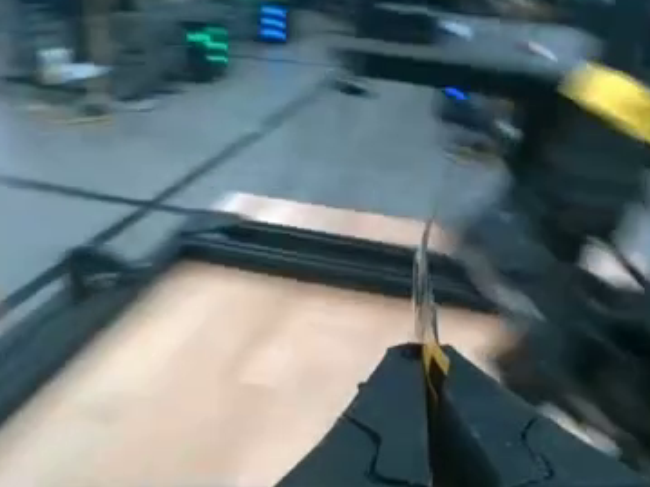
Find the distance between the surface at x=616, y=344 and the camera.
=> 199 millimeters
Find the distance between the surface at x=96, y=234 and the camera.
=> 2490 millimeters
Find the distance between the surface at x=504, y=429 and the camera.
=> 68 millimeters
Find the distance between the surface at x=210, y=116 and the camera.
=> 4049 millimeters
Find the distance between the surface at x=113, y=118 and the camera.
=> 3934 millimeters
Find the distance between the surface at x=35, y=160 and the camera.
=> 3187 millimeters
